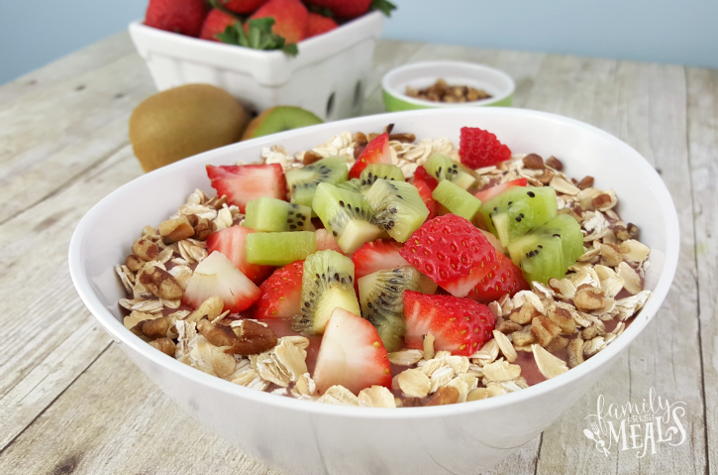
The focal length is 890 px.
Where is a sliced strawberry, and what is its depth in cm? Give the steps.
Location: (447, 322)
Edge pixels: (404, 313), (491, 331)
Span in pixels = √((491 − 404)² + (331 − 313)²) = 89 px
Physical span ≈ 2.9 cm
Distance from the camera = focal length × physical span / span in pixels = 890 × 2.9 / 89 = 29.0 cm
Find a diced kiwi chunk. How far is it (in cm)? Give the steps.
Location: (325, 291)
Edge pixels: (309, 334), (339, 253)
Span in pixels = √((339 − 309)² + (334 − 253)²) = 86 px
Physical span ≈ 2.9 cm
Distance from the camera = focal length × physical span / span in pixels = 890 × 2.9 / 86 = 30.0 cm
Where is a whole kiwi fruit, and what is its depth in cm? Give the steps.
Location: (184, 124)
Edge pixels: (130, 140), (242, 107)
Span in pixels = √((242 − 130)² + (140 − 107)²) = 117 px
Physical span ≈ 5.6 cm
Distance from the camera = focal length × physical span / span in pixels = 890 × 5.6 / 117 = 42.6 cm
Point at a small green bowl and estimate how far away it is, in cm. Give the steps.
Location: (452, 78)
Edge pixels: (381, 85), (513, 82)
Span in pixels = √((513 − 381)² + (85 − 82)²) = 132 px
Physical span ≈ 7.8 cm
Distance from the camera = focal length × physical span / span in pixels = 890 × 7.8 / 132 = 52.6 cm
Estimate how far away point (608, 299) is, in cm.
29.4
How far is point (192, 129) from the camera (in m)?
0.422
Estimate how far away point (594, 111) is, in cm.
54.3
